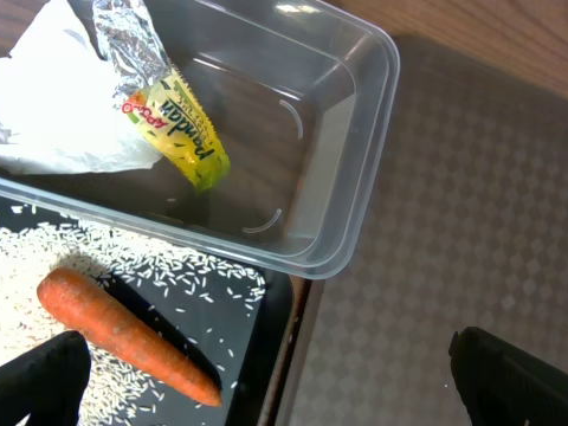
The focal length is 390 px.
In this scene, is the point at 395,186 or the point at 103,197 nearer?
the point at 103,197

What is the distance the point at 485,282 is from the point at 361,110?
0.645 ft

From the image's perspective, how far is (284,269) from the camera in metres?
0.180

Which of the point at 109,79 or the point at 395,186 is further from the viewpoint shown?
the point at 395,186

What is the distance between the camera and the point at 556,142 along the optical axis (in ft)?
1.130

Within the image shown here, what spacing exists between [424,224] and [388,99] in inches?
5.49

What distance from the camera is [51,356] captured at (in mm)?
78

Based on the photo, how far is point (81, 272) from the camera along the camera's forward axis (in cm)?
22.9

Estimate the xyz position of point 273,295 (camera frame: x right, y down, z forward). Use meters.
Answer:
(-0.007, 0.059, 0.275)

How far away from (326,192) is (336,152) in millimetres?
26

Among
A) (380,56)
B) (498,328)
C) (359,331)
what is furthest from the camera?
(498,328)

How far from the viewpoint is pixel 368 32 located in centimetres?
19.9

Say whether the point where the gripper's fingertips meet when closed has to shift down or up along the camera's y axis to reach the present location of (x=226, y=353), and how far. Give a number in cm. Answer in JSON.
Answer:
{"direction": "down", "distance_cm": 6.3}

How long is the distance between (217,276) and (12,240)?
5.12 inches

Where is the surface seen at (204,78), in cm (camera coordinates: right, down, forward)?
(-5.7, -9.5, 27.1)

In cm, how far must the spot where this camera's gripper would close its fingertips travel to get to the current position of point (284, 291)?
18.3

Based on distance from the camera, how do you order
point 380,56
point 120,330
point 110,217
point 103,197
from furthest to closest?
point 103,197, point 120,330, point 380,56, point 110,217

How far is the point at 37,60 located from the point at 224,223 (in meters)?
0.154

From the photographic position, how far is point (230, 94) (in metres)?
0.275

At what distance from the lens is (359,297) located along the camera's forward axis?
0.290m

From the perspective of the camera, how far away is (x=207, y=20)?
0.221m

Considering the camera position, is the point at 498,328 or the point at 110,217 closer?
the point at 110,217

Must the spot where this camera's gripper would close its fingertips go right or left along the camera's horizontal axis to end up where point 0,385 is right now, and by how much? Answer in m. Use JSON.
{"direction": "left", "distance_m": 0.045}

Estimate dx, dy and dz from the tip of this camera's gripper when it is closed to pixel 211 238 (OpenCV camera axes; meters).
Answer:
(-0.029, -0.022, 0.077)

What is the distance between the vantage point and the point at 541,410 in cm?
6.8

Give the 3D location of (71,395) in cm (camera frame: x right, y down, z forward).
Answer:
(-4.9, 4.2, 8.6)

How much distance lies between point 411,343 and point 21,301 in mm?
273
